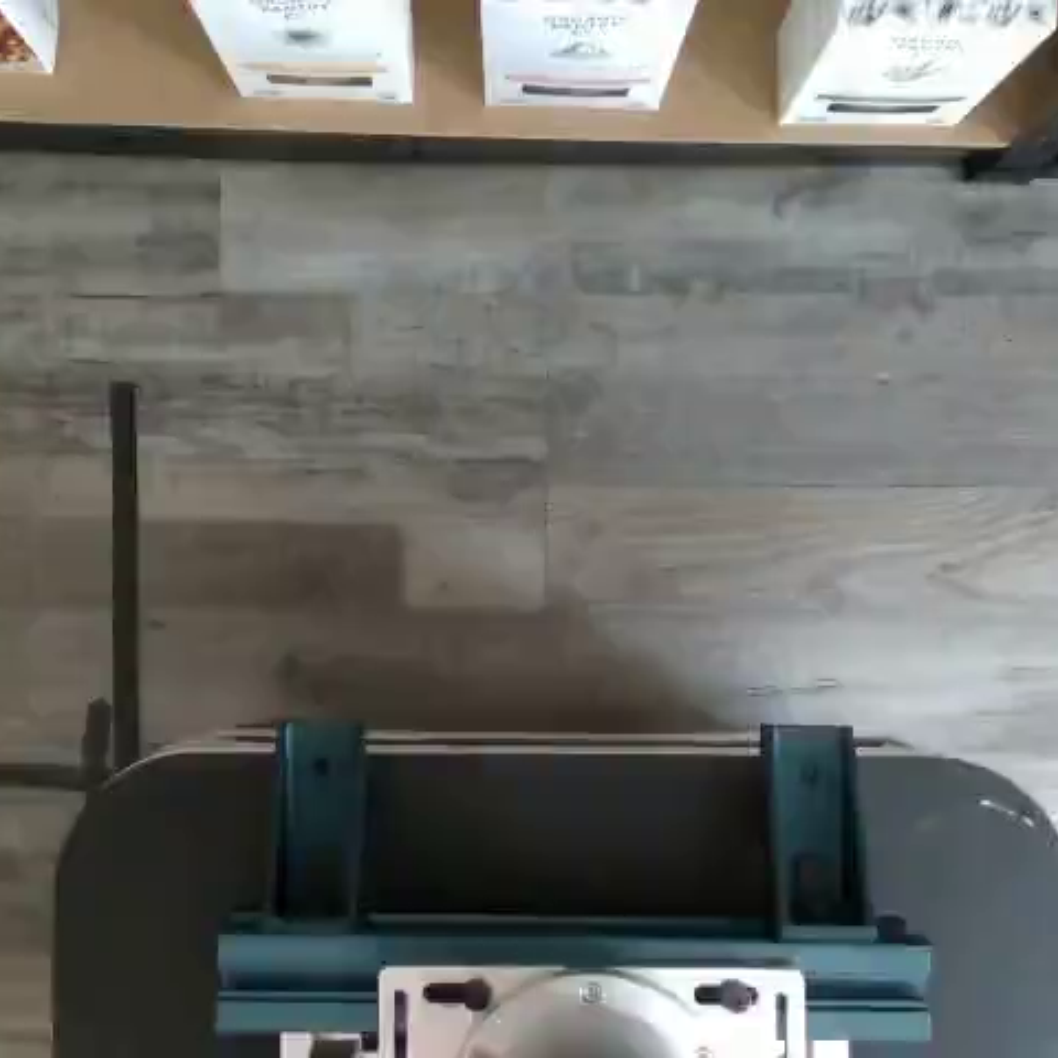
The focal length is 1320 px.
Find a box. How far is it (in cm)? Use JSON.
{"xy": [860, 60], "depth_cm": 78.7}
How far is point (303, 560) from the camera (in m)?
0.999
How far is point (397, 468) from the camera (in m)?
0.996
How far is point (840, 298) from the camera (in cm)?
98.7
